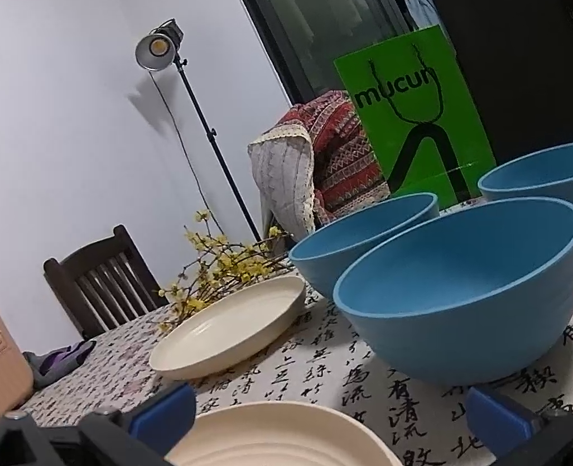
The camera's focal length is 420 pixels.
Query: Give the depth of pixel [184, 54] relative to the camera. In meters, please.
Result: 2.058 m
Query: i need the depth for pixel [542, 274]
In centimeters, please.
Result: 15.1 cm
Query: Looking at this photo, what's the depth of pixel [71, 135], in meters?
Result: 1.402 m
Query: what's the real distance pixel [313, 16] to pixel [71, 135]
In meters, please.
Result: 1.392 m
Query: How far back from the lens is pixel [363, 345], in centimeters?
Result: 32.4 cm
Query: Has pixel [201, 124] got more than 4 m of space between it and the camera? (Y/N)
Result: N
